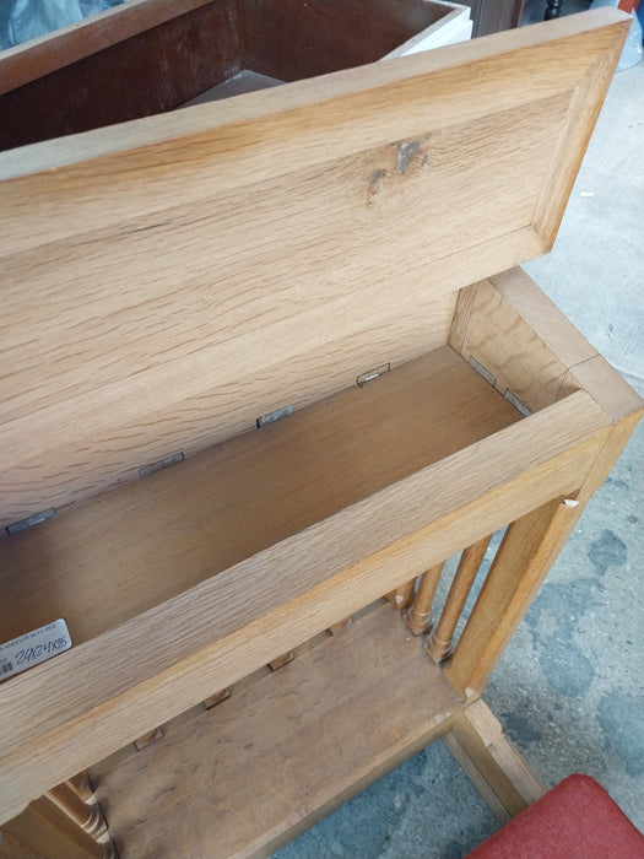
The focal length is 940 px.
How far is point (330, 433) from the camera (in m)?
0.973
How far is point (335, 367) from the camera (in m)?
0.978
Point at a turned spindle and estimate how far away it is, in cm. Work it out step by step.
Position in the image: (456, 600)
Edge pixels: (433, 659), (483, 538)
Apparent span = sqrt((483 - 433)^2 + (659 - 538)^2) = 131 px
Actual span: about 16.6 cm
Distance from the camera = focal length * actual span / apparent span = 940 * 16.6 / 131 = 119.1 cm
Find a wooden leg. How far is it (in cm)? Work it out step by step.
Position in the image: (524, 570)
Edge pixels: (453, 685), (637, 412)
Apparent span = sqrt((637 - 453)^2 + (685 - 412)^2) = 329 px
Actual span: about 36.6 cm
Distance from the camera = focal length * actual span / apparent span = 940 * 36.6 / 329 = 104.6 cm
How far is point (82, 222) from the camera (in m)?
0.665
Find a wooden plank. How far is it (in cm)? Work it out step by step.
Position in the image: (509, 349)
Edge pixels: (466, 291), (555, 400)
Apparent span = sqrt((555 - 466)^2 + (400 - 291)^2) = 141 px
Actual span: about 14.5 cm
Distance from the camera = focal length * actual span / apparent span = 940 * 14.5 / 141 = 96.7 cm
